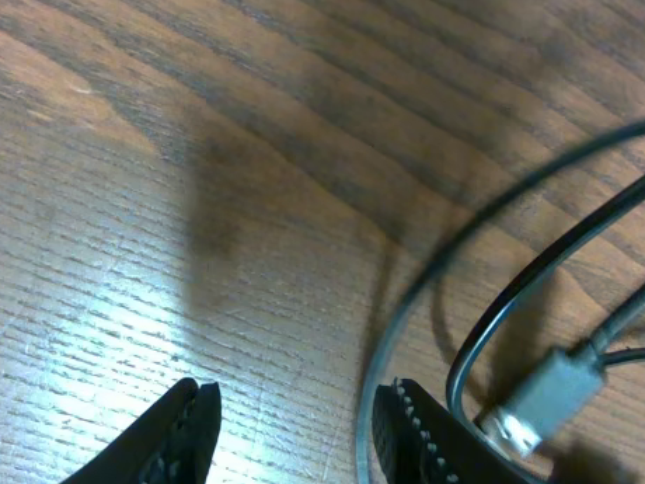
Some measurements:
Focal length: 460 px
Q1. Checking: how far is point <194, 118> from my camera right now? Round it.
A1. About 12 cm

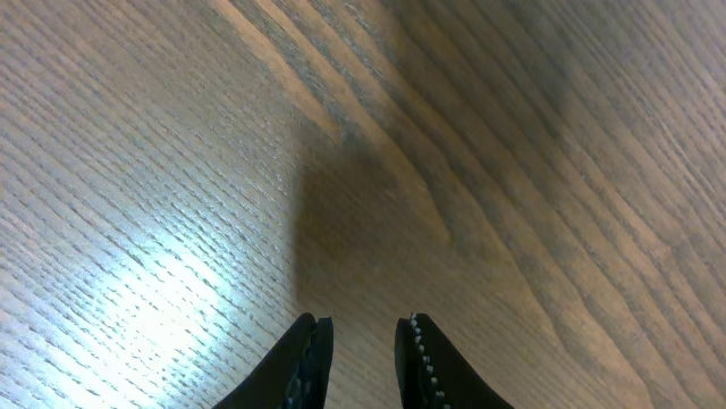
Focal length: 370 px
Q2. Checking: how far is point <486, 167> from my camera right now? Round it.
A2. About 15 cm

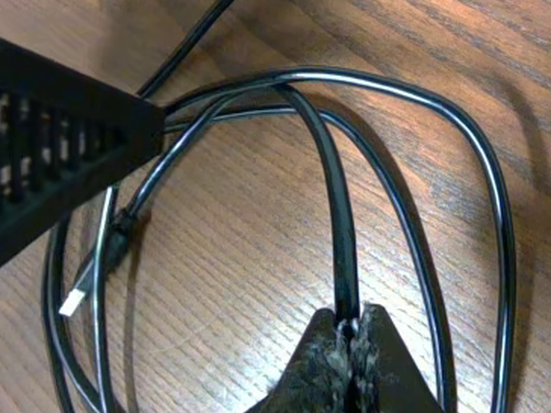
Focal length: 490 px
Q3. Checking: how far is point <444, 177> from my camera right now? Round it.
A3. About 15 cm

